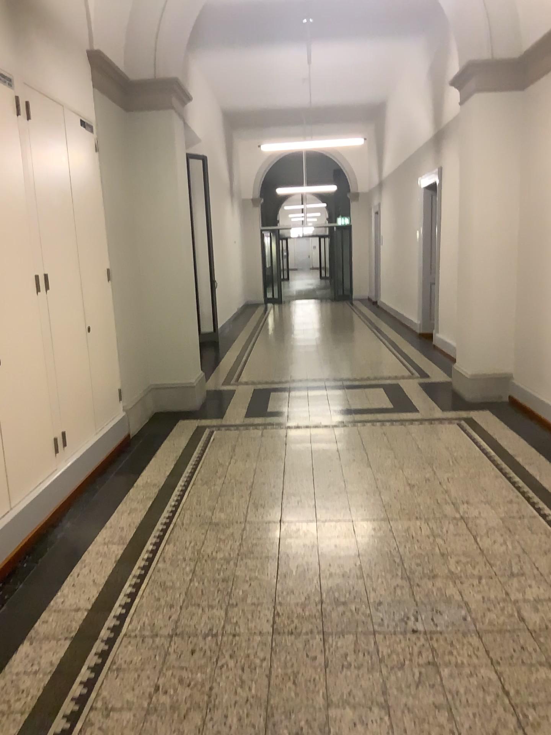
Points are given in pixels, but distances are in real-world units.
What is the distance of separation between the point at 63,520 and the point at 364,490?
6.05ft

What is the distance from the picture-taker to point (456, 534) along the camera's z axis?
3246 millimetres

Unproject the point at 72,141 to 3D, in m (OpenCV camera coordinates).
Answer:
(-1.36, -1.47, 4.11)

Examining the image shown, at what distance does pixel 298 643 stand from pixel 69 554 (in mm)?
1415

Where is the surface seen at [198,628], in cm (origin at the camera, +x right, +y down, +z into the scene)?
(-31, 110, 250)

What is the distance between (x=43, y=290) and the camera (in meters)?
3.58

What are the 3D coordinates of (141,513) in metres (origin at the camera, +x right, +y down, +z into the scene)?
(-0.80, 0.92, 3.64)

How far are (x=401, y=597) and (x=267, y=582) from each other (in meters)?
0.61

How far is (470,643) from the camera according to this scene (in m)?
2.36

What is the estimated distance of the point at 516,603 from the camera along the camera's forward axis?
2.61 metres

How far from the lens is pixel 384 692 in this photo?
211 centimetres

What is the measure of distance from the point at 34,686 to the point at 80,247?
2.88 m

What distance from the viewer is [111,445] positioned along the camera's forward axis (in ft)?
16.0

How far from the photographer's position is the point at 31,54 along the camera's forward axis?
3504 millimetres

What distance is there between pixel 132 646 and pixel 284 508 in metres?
1.41

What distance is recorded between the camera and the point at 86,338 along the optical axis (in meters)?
4.35

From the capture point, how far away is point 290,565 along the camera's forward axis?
2.99 m

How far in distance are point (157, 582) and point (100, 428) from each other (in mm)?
1979
